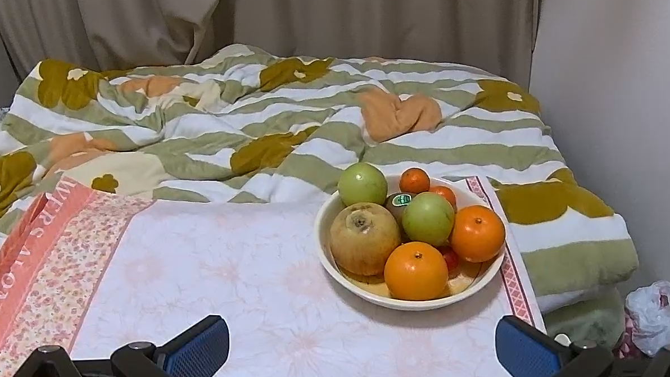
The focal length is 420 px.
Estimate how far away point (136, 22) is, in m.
1.230
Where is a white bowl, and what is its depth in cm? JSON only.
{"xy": [482, 273], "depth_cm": 40.8}
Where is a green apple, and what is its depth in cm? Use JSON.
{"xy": [360, 182], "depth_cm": 44.4}
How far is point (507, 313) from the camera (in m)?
0.390
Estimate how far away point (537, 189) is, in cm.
68.7
